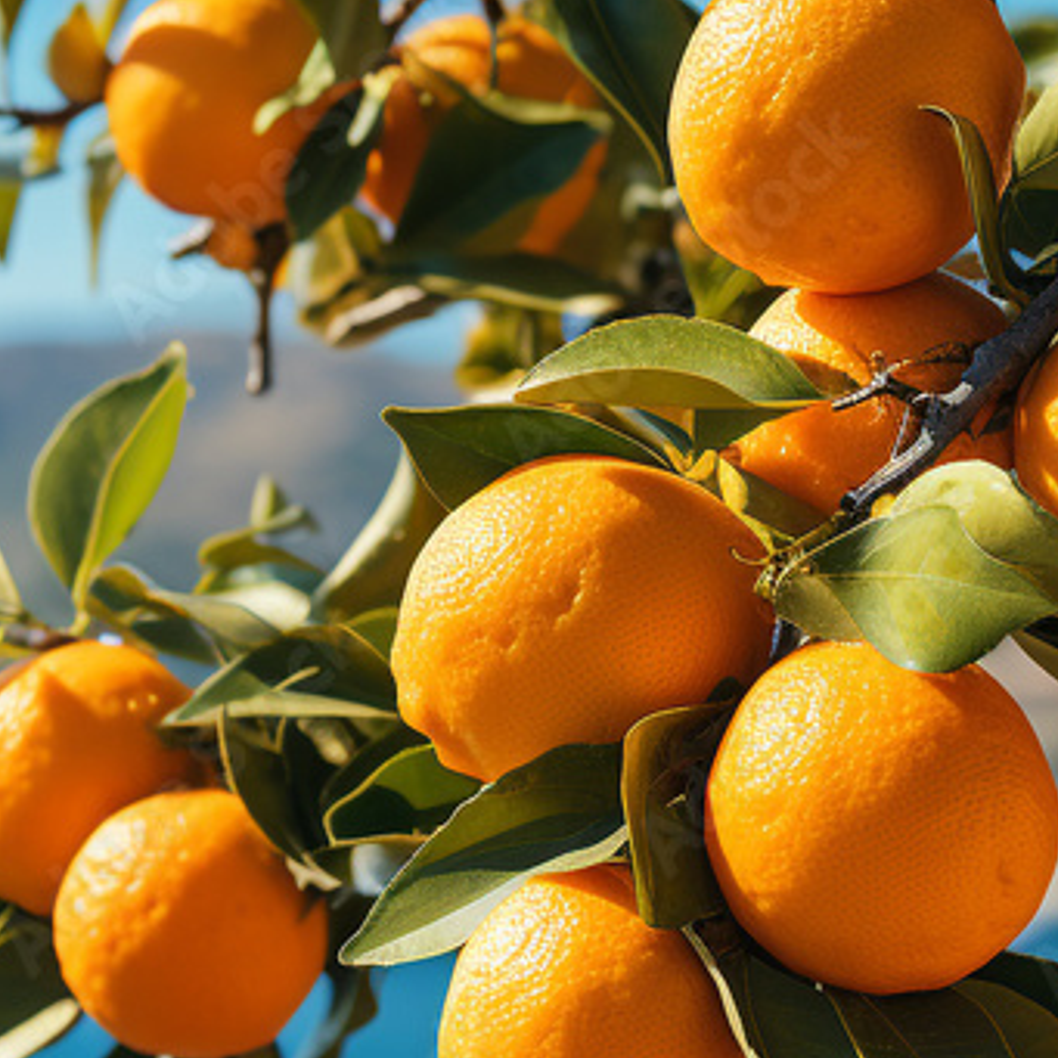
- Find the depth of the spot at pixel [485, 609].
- 42.4 centimetres.
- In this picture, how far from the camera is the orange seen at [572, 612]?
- 41.6 centimetres.
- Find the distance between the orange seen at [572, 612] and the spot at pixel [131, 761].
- 21.6 centimetres.
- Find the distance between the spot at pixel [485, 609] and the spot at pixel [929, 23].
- 14.2 centimetres.
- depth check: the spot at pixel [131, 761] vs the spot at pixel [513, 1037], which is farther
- The spot at pixel [131, 761].
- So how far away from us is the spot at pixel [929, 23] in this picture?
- 44.3 centimetres.
